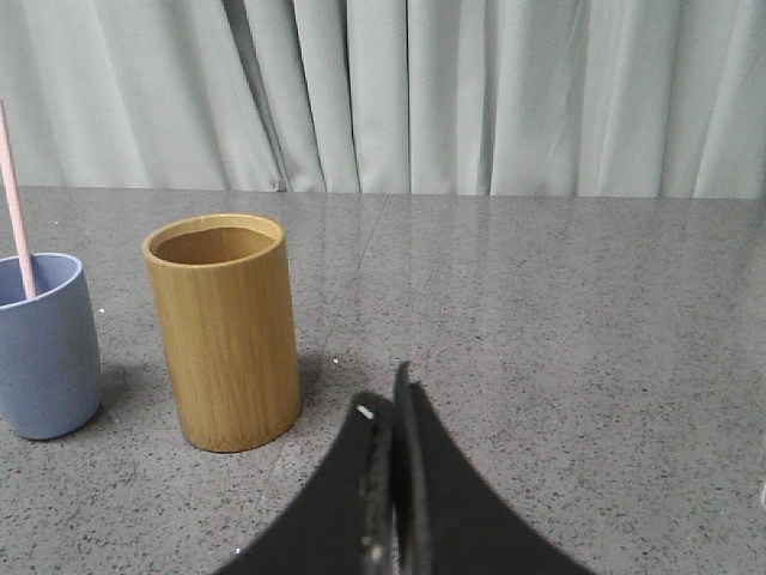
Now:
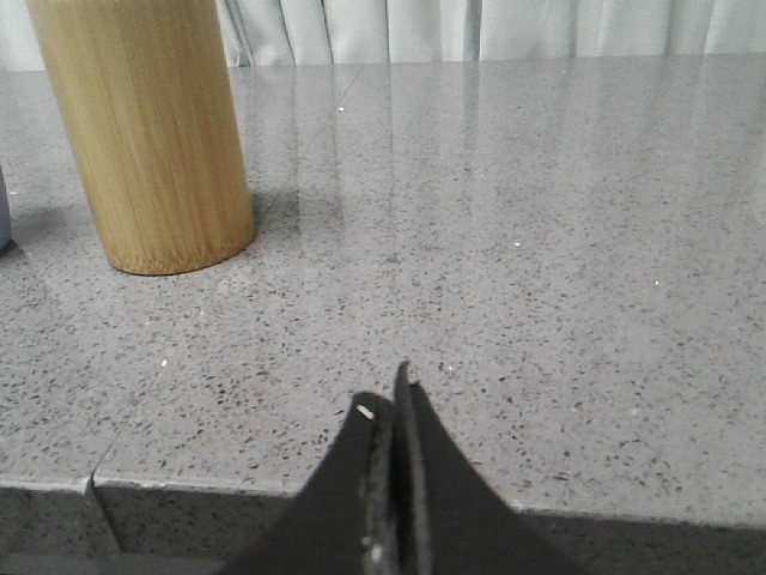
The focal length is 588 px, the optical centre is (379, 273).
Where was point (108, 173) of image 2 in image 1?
[194, 378]
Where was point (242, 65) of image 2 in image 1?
[279, 190]
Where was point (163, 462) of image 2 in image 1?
out of view
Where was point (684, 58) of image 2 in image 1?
[674, 203]
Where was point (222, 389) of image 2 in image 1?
out of view
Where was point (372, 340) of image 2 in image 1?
hidden
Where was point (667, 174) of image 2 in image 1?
[648, 354]
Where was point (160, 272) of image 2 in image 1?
[227, 450]
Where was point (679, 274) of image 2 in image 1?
[650, 475]
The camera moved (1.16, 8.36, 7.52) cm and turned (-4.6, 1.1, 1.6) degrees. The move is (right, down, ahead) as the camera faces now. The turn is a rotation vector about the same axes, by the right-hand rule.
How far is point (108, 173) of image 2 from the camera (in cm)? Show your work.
Match in image 1: (194, 378)
Lens distortion: small
With the camera's turn undone = (194, 378) rotated by (4.6, -1.1, -1.6) degrees = (186, 336)
Disparity in y = 336 − 173 = 163 px
Pixels from centre = 336 − 273 = 63 px
Depth = (focal length × move down − pixels from centre × move ahead) / disparity = (588 × 8.36 − 63 × 7.52) / 163 = (4915.68 − 473.76) / 163 = 4441.92 / 163 = 27.3 cm
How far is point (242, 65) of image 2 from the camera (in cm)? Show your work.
Match in image 1: (279, 190)
Lens distortion: small
With the camera's turn undone = (279, 190) rotated by (4.6, -1.1, -1.6) degrees = (263, 144)
Disparity in y = 144 − 65 = 79 px
Pixels from centre = 144 − 273 = -129 px
Depth = (focal length × move down − pixels from centre × move ahead) / disparity = (588 × 8.36 − (-129) × 7.52) / 79 = (4915.68 − (-970.08)) / 79 = 5885.76 / 79 = 74.5 cm
